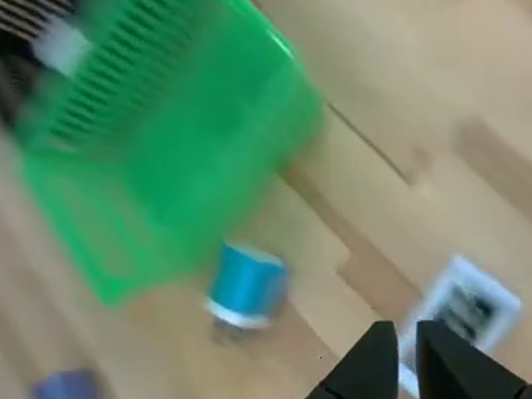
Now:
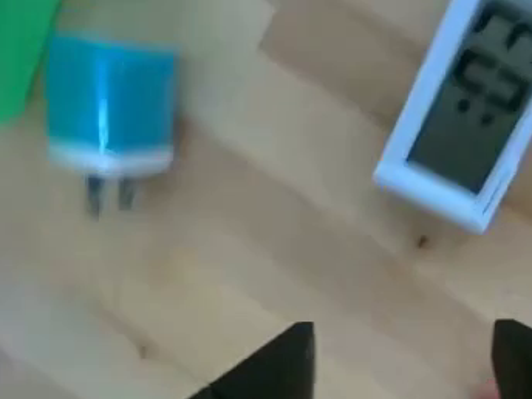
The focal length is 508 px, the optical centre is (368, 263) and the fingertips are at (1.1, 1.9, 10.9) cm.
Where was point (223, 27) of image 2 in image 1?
[320, 256]
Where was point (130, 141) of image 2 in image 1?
[249, 310]
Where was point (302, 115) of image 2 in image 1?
[352, 316]
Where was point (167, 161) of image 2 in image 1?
[266, 324]
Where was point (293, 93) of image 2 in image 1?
[349, 300]
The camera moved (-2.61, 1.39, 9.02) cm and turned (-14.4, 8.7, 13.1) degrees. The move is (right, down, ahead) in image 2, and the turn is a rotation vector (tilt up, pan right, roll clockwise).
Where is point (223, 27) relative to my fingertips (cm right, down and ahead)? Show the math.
In image 1: (320, 256)
Lens distortion: small
Corrected for the turn = (320, 256) rotated by (14.4, -8.7, -13.1) degrees = (222, 145)
Disparity in y = 145 - 27 = 118 px
Pixels from centre = 145 - 263 = -118 px
Depth = (focal length * move down - pixels from centre * move ahead) / disparity = (508 * 1.39 - (-118) * 9.02) / 118 = (706.12 - (-1064.36)) / 118 = 1770.48 / 118 = 15.0 cm
Right of the camera = (x - centre x) * depth / focal length = (223 - 368) * 15.0 / 508 = -4.3 cm
Down from the camera = (y - centre y) * depth / focal length = (27 - 263) * 15.0 / 508 = -7.0 cm
Offset = (right, down, depth) - fingertips = (-4.3, -7.0, 15.0) - (1.1, 1.9, 10.9) = (-5.4, -8.9, 4.1) cm
Between the fingers? no
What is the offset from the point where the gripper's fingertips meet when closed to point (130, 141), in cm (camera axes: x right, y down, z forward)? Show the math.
In image 1: (249, 310)
Lens distortion: small
Corrected for the turn = (249, 310) rotated by (14.4, -8.7, -13.1) degrees = (164, 218)
Disparity in y = 218 - 141 = 77 px
Pixels from centre = 218 - 263 = -45 px
Depth = (focal length * move down - pixels from centre * move ahead) / disparity = (508 * 1.39 - (-45) * 9.02) / 77 = (706.12 - (-405.9)) / 77 = 1112.02 / 77 = 14.4 cm
Right of the camera = (x - centre x) * depth / focal length = (130 - 368) * 14.4 / 508 = -6.7 cm
Down from the camera = (y - centre y) * depth / focal length = (141 - 263) * 14.4 / 508 = -3.5 cm
Offset = (right, down, depth) - fingertips = (-6.7, -3.5, 14.4) - (1.1, 1.9, 10.9) = (-7.8, -5.4, 3.5) cm
Between the fingers? no
